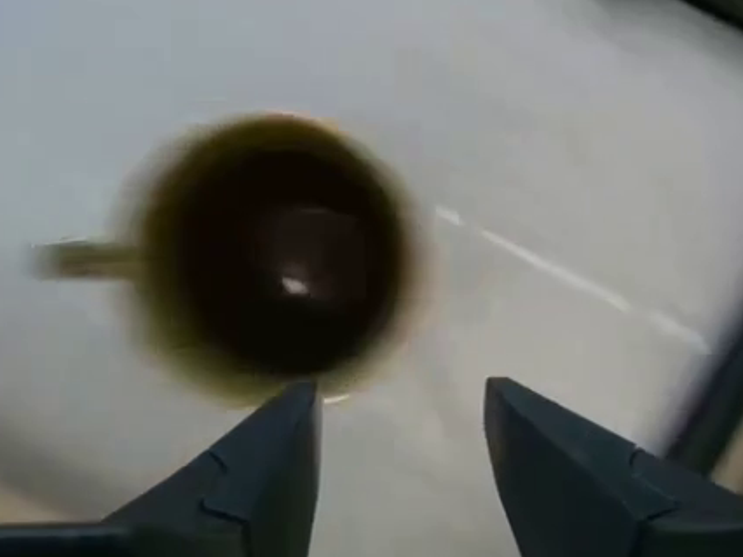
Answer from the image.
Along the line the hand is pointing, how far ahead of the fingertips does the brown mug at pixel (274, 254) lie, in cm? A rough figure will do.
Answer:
18 centimetres more.
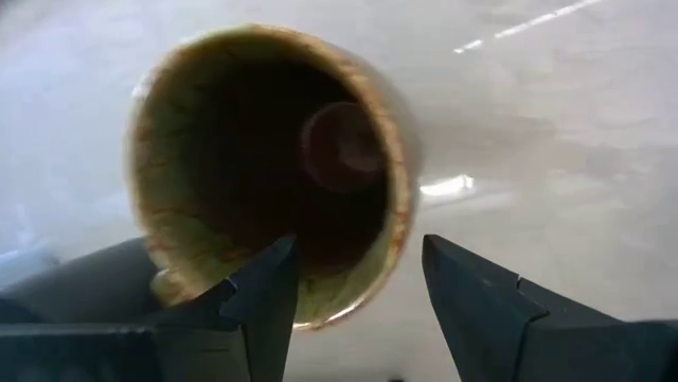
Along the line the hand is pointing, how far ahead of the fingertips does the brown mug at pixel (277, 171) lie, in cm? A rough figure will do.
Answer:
9 centimetres more.
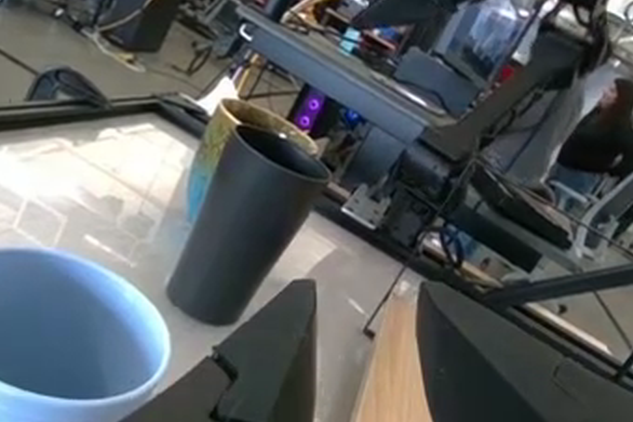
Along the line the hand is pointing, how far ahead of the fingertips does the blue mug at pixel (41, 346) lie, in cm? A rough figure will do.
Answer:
8 centimetres more.
